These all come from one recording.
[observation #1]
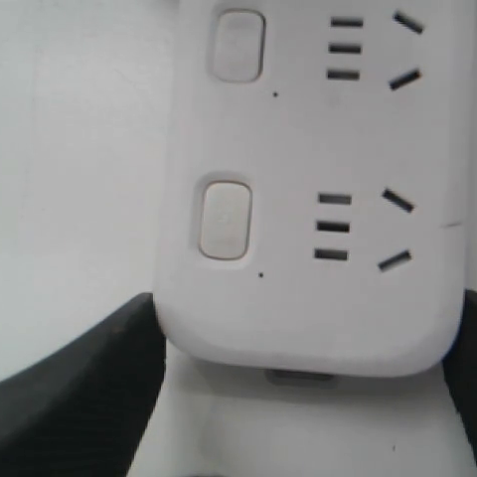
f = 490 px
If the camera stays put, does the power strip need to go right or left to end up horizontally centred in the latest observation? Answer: left
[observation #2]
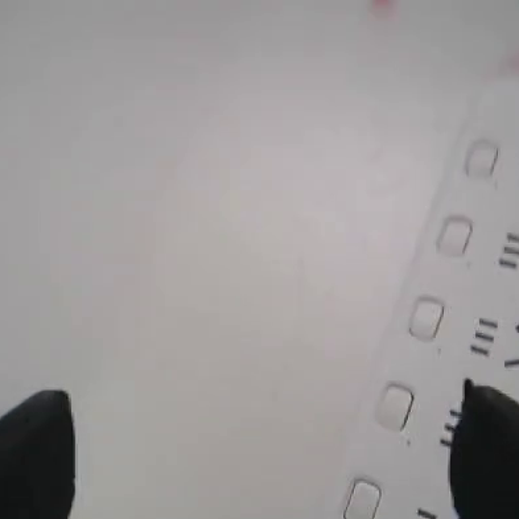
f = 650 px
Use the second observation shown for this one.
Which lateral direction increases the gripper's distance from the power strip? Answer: left
